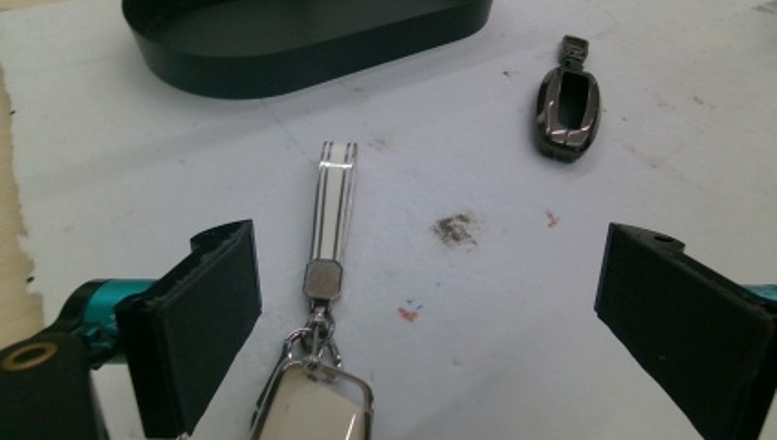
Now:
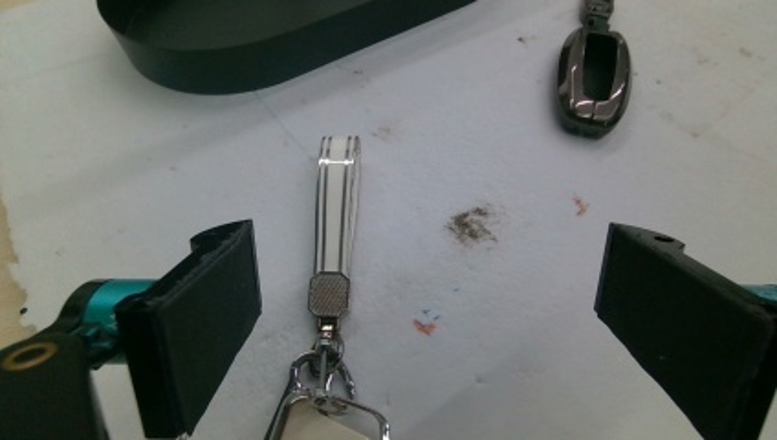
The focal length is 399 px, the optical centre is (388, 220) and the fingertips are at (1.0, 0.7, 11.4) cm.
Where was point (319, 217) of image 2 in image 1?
[318, 212]
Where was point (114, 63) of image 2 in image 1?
[129, 63]
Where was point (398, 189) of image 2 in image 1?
[390, 194]
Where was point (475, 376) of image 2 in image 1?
[452, 359]
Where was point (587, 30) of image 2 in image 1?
[564, 69]
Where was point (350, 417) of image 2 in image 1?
[338, 385]
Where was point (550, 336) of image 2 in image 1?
[521, 328]
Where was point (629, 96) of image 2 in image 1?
[597, 128]
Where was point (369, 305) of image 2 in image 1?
[358, 292]
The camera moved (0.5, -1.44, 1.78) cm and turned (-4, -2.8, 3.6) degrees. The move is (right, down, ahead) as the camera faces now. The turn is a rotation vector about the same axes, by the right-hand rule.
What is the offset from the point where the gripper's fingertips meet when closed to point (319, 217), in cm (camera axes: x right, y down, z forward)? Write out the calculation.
Match in image 1: (318, 212)
Lens distortion: small
Without the rotation = (318, 212) rotated by (4, 2.8, -3.6) degrees = (336, 188)
Parallax in y = 188 - 217 = -29 px
Pixels from centre = 188 - 220 = -32 px
Depth = (focal length * move down - pixels from centre * move ahead) / parallax = (399 * (-1.44) - (-32) * 1.78) / (-29) = (-574.56 - (-56.96)) / (-29) = -517.6 / (-29) = 17.8 cm
Right of the camera = (x - centre x) * depth / focal length = (319 - 388) * 17.8 / 399 = -3.1 cm
Down from the camera = (y - centre y) * depth / focal length = (217 - 220) * 17.8 / 399 = -0.1 cm
From the fingertips = (right, down, depth) - fingertips = (-3.1, -0.1, 17.8) - (1.0, 0.7, 11.4) = (-4.1, -0.8, 6.4) cm
Between the fingers? no
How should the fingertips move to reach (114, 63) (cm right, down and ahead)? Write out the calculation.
Match in image 1: (129, 63)
Lens distortion: small
Without the rotation = (129, 63) rotated by (4, 2.8, -3.6) degrees = (139, 52)
Parallax in x = 139 - 114 = 25 px
Pixels from centre = 139 - 388 = -249 px
Depth = (focal length * move right - pixels from centre * move ahead) / parallax = (399 * 0.5 - (-249) * 1.78) / 25 = (199.5 - (-443.22)) / 25 = 642.72 / 25 = 25.7 cm
Right of the camera ≈ -17.9 cm
Down from the camera ≈ -10.2 cm
From the fingertips = (right, down, depth) - fingertips = (-17.9, -10.2, 25.7) - (1.0, 0.7, 11.4) = (-18.9, -10.9, 14.3) cm
Between the fingers? no
